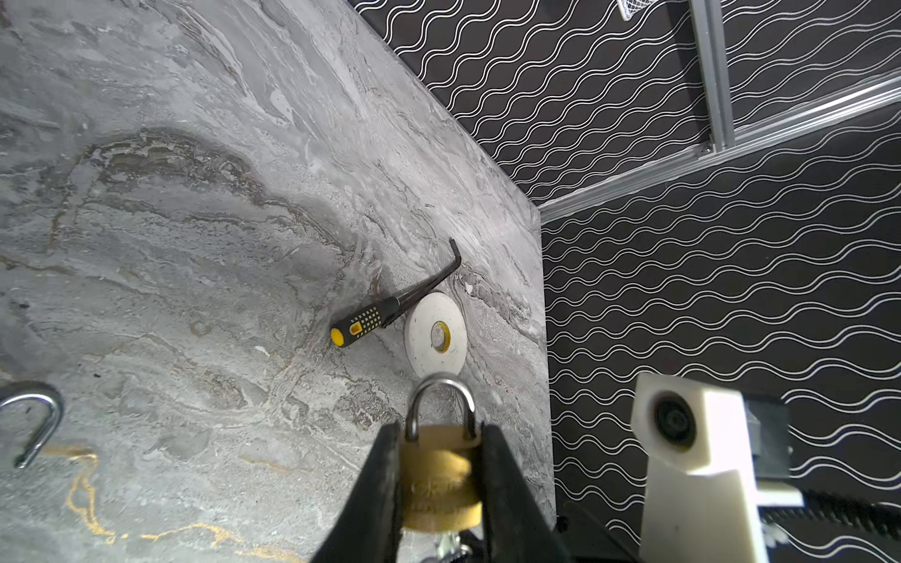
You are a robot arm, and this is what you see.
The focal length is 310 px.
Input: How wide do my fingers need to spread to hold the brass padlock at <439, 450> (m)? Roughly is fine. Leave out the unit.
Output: 0.02
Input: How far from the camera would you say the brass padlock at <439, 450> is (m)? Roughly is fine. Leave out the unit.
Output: 0.08
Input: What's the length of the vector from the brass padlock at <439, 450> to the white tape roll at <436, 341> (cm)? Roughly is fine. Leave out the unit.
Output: 37
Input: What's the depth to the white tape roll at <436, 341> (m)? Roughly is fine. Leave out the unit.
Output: 0.45
